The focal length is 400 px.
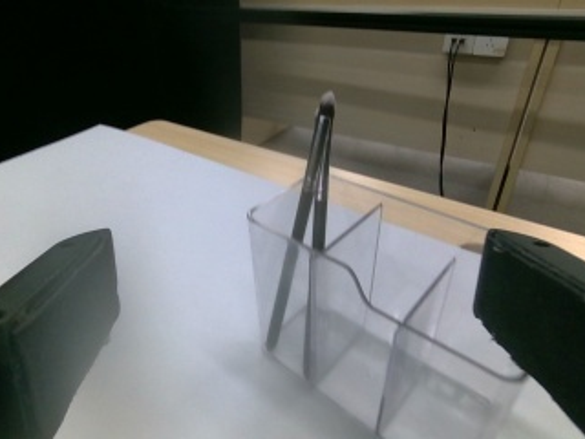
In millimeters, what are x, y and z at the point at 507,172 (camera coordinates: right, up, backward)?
(710, 155, -1374)

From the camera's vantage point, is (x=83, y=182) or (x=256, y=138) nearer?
(x=83, y=182)

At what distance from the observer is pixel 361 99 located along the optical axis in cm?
149.4

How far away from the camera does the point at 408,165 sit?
1.810m

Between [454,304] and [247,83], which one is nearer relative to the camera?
[454,304]

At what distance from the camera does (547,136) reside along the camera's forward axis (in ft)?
4.119

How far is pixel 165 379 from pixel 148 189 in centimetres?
24.3

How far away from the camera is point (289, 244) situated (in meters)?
0.179

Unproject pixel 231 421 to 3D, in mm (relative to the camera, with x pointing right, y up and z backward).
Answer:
(-33, -108, -210)

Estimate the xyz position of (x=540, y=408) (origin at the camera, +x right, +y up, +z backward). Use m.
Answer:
(0.129, -0.099, -0.218)

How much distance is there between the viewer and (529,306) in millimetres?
82

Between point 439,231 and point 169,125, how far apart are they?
55.0 cm

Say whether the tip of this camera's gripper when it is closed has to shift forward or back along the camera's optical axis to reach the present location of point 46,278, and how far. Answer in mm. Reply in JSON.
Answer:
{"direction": "back", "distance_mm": 48}

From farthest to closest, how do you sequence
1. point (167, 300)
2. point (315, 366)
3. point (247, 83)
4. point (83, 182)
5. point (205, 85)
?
1. point (247, 83)
2. point (205, 85)
3. point (83, 182)
4. point (167, 300)
5. point (315, 366)

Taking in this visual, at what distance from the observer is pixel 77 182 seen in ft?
1.435

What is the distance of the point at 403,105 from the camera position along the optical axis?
56.05 inches

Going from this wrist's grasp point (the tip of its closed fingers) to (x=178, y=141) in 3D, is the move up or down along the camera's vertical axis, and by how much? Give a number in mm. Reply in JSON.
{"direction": "up", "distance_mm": 122}

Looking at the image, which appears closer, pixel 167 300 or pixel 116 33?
pixel 167 300

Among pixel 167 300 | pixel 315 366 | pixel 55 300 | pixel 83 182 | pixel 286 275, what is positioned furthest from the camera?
pixel 83 182

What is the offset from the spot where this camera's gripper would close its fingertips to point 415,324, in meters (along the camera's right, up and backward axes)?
(0.053, -0.039, -0.063)

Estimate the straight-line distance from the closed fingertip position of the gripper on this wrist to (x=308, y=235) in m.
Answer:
0.114

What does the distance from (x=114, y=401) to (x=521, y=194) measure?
168.1cm

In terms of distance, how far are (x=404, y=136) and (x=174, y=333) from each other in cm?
136.6

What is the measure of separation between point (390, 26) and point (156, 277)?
2.903ft

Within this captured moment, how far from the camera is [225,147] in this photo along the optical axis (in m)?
0.560

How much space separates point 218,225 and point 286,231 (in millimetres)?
157

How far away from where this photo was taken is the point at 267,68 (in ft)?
5.393
